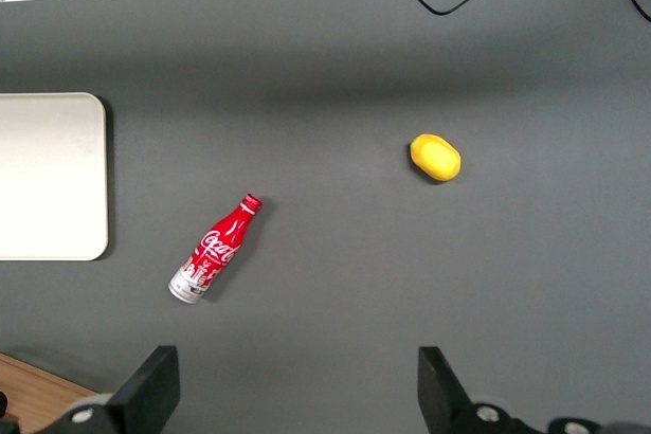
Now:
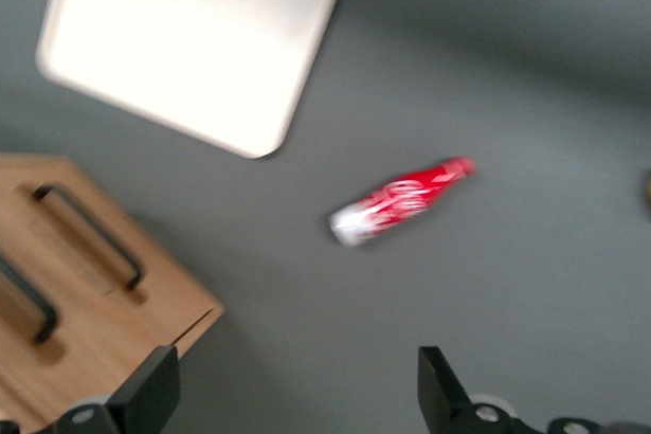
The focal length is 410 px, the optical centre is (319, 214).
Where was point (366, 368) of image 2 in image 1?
[260, 404]
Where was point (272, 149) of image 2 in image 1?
[106, 246]
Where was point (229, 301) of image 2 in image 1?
hidden
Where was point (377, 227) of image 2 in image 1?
[201, 279]
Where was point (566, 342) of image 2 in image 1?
[413, 309]
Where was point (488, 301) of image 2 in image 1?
[332, 301]
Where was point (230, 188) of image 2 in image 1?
[82, 294]
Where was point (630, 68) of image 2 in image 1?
[351, 76]
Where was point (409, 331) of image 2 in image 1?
[280, 356]
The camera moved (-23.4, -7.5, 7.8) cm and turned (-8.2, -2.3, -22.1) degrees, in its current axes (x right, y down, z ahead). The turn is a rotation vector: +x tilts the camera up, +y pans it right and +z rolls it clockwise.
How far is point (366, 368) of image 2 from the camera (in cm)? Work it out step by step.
In image 1: (260, 404)
Lens distortion: small
With the camera's turn undone = (260, 404) rotated by (8.2, 2.3, 22.1) degrees = (226, 307)
Parallax in x = 226 - 366 = -140 px
Pixels from centre = 226 - 319 = -93 px
Depth = (focal length · move right - pixels from centre · move ahead) / parallax = (410 · (-23.4) - (-93) · 7.8) / (-140) = (-9594 - (-725.4)) / (-140) = -8868.6 / (-140) = 63.3 cm
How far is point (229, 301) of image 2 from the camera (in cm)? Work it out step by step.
In image 1: hidden, so can't triangulate
Depth ≈ 63.1 cm
